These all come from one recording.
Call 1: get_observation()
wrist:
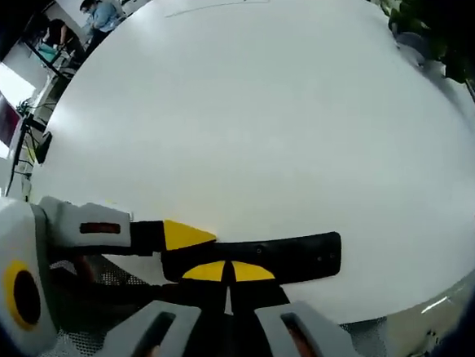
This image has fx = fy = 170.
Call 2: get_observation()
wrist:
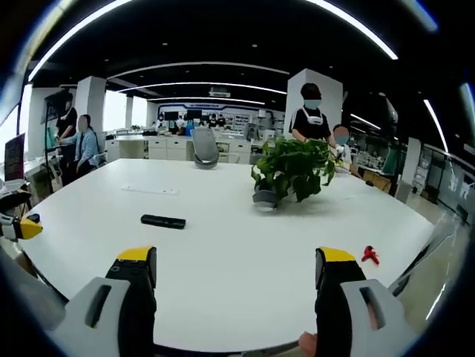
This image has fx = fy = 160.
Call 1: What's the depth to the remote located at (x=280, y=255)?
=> Roughly 11.9cm from the viewpoint.
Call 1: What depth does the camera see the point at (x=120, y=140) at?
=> I'd estimate 18.7cm.
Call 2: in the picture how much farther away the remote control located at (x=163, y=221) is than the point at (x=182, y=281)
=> 16.9cm more distance.
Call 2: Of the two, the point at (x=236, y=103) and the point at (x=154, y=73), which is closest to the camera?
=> It's the point at (x=154, y=73).
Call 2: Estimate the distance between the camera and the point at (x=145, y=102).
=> It's about 506.9cm away.
